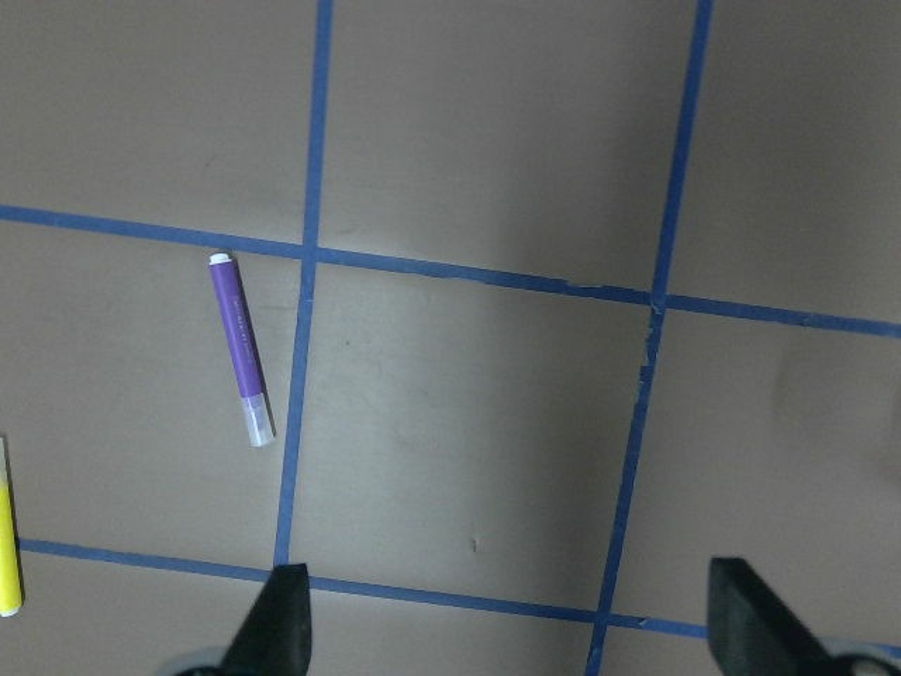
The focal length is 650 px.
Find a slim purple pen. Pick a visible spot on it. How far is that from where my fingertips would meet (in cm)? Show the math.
Where the fingertips would meet: pixel (504, 574), depth ≈ 16.0 cm
Slim purple pen: pixel (223, 268), depth ≈ 43.2 cm
Forward = object depth - fingertip depth = 43.2 - 16.0 = 27.2 cm
Right of the fingertips ≈ -16.5 cm
Down from the fingertips ≈ -10.5 cm
Total distance = √(forward² + right² + down²) = √(27.2² + (-16.5)² + (-10.5)²) = 33.5 cm
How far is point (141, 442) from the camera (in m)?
0.464
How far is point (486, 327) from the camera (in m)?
0.452
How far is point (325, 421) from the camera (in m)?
0.463
